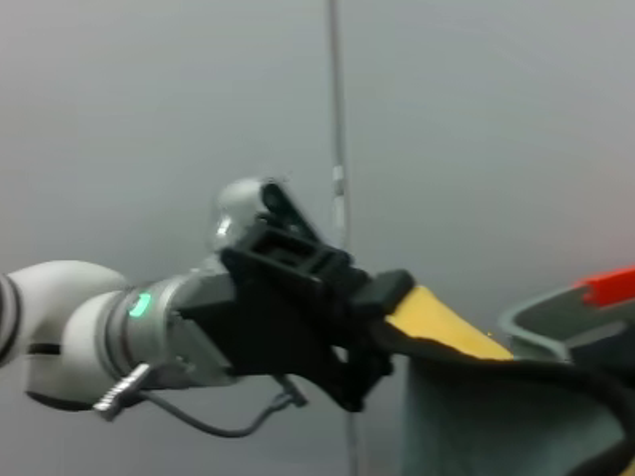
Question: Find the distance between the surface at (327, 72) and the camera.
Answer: I'd say 73.3 centimeters.

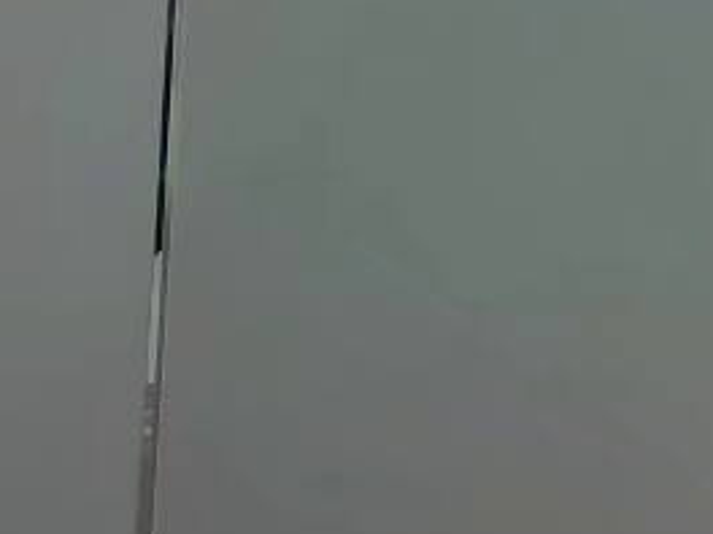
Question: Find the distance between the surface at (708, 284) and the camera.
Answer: I'd say 87.6 centimeters.

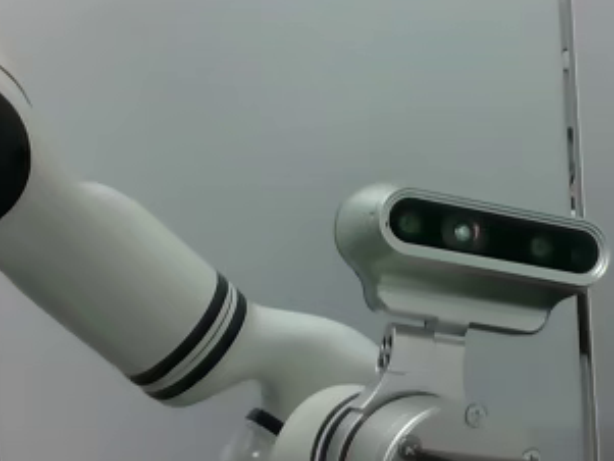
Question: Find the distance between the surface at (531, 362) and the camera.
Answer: I'd say 78.2 centimeters.

